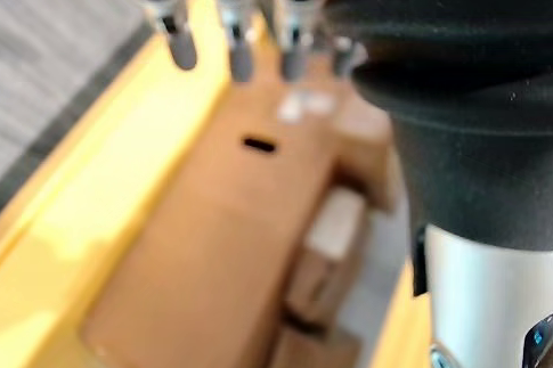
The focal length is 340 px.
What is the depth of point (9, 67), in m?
0.585
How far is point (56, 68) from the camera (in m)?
0.643
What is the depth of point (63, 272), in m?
0.531
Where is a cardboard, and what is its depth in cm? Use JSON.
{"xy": [325, 270], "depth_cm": 47.7}
